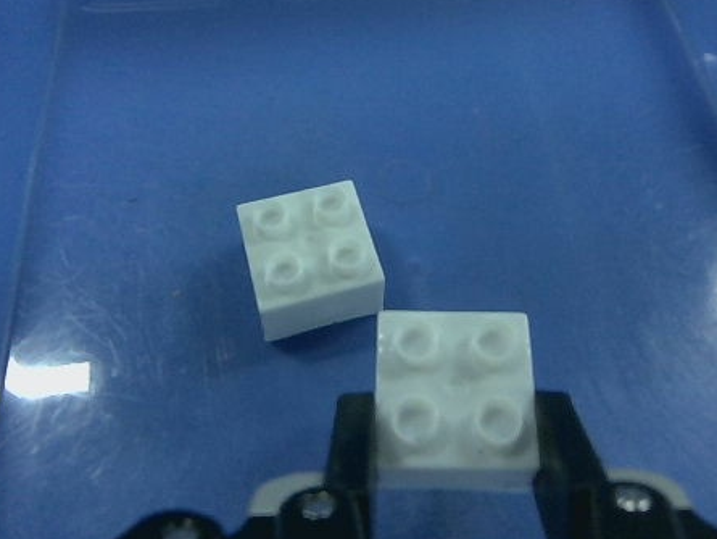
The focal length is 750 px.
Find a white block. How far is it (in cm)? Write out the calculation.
Location: (318, 275)
Endpoints: (298, 192), (328, 323)
Size in the image = √((328 − 298)² + (323 − 192)²) = 134 px
Actual size ≈ 3.5 cm
Depth = focal length × actual size / size in the image = 750 × 3.5 / 134 = 19.6 cm
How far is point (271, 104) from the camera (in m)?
0.24
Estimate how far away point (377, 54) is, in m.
0.26
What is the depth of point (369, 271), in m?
0.19
